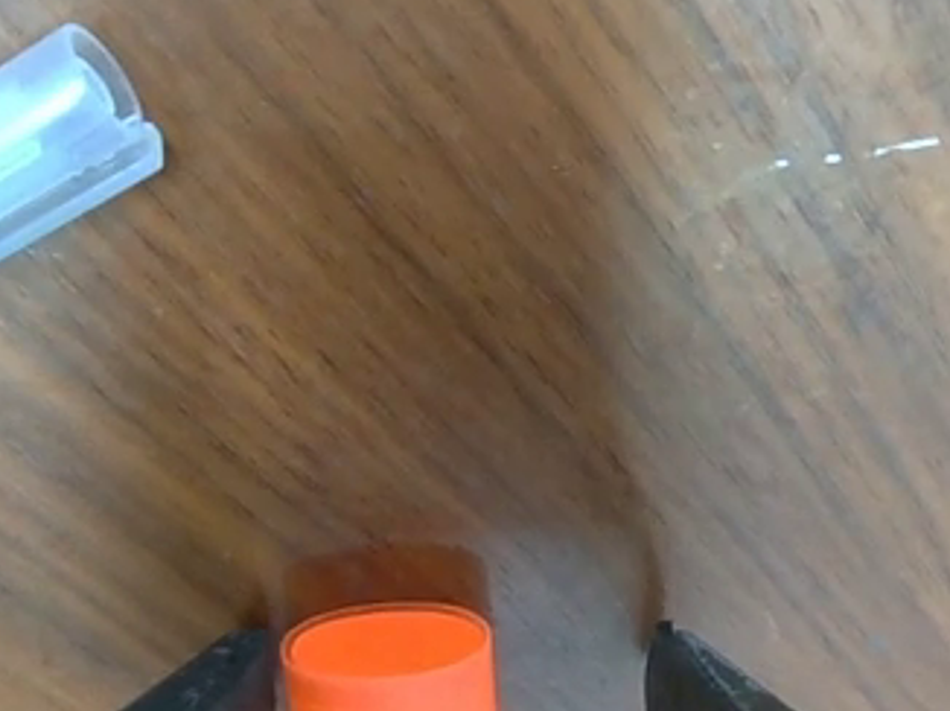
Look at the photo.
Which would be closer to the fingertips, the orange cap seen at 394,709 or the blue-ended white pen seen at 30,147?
The orange cap
